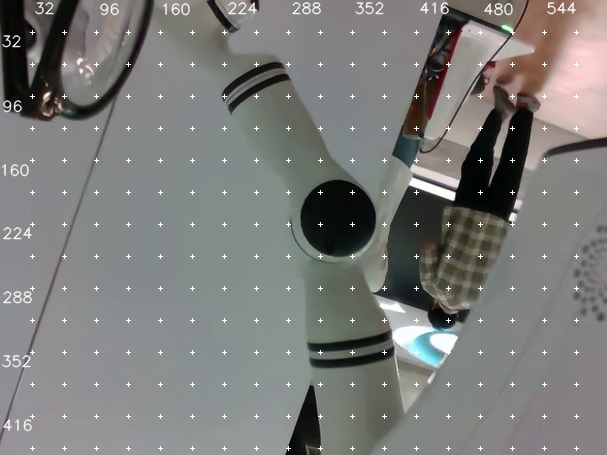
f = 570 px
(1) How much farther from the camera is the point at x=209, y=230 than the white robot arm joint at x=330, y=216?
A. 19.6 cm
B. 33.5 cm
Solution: B
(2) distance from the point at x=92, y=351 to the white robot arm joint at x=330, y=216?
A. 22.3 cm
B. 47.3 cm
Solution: B
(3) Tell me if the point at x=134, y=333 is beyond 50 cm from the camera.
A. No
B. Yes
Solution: B
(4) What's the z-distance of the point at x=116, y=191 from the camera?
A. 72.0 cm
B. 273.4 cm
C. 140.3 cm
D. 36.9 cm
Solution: A
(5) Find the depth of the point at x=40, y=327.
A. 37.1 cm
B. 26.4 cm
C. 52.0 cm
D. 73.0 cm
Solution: D
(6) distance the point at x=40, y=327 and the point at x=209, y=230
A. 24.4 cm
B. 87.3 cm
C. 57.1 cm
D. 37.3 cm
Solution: A
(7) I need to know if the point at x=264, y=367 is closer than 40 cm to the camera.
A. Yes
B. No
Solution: B
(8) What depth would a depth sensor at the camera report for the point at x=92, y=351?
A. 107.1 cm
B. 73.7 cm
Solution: B
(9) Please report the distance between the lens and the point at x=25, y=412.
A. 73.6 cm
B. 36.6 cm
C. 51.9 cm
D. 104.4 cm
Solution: A
